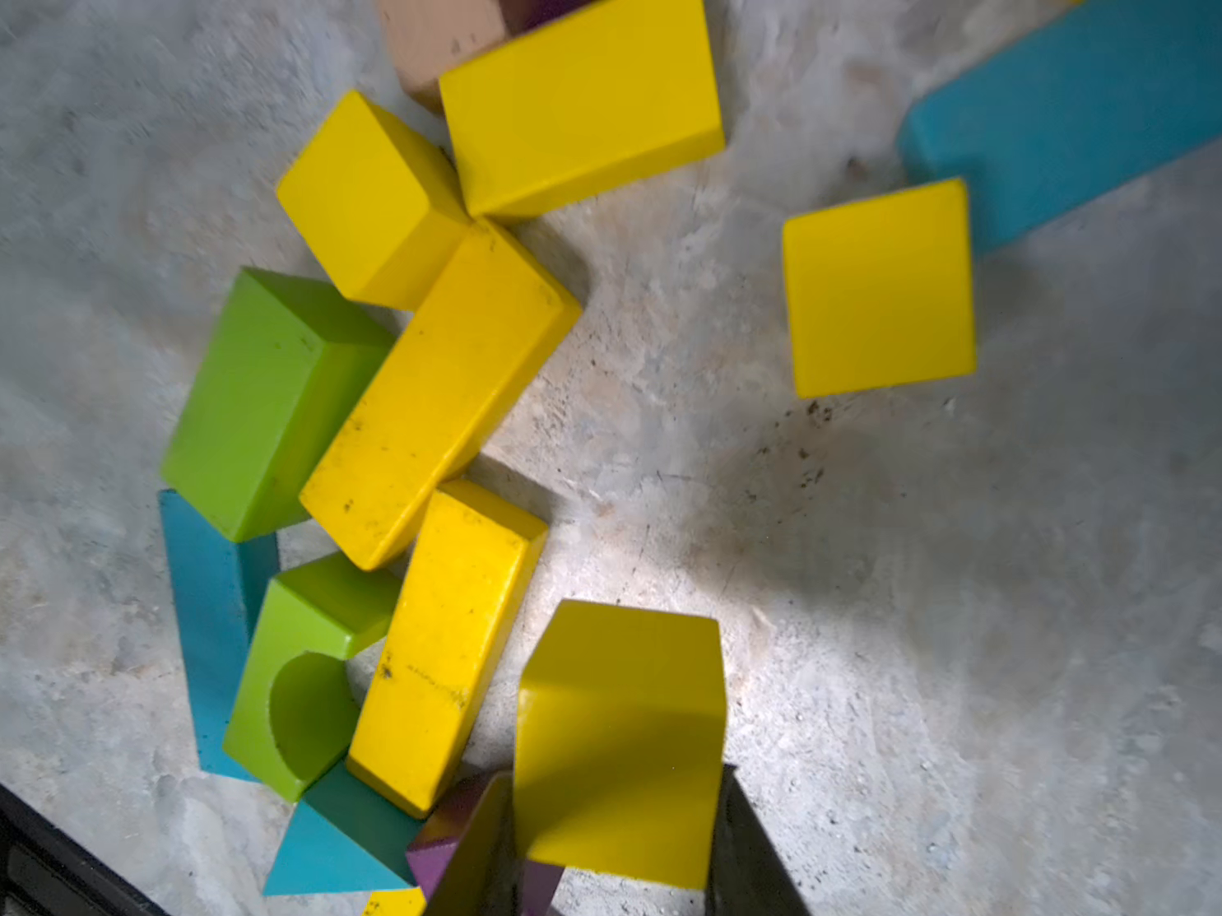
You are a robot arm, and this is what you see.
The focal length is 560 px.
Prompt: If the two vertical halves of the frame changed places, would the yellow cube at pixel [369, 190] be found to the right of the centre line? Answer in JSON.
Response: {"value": "yes"}

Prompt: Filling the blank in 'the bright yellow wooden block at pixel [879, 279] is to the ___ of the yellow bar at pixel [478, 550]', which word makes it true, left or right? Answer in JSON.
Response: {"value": "right"}

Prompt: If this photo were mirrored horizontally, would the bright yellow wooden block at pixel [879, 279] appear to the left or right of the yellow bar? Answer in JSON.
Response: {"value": "left"}

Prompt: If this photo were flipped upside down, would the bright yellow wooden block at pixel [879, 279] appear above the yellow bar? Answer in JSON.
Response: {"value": "no"}

